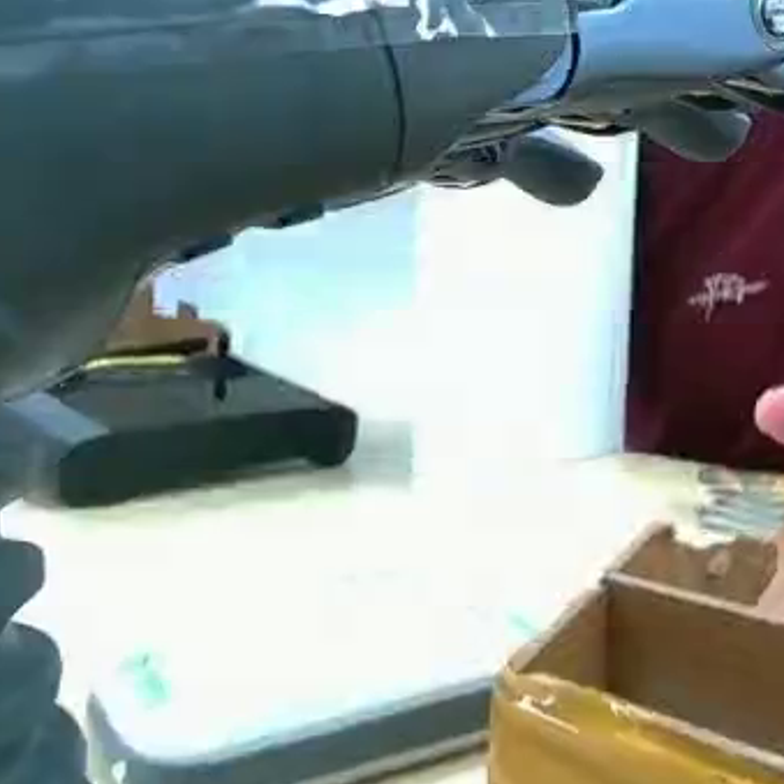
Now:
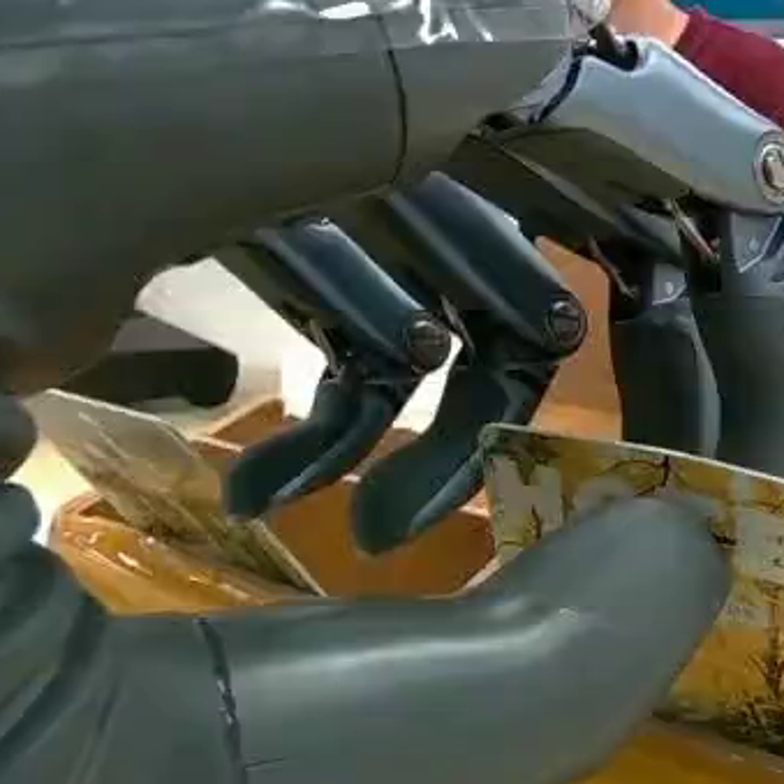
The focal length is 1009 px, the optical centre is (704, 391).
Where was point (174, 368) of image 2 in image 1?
[293, 428]
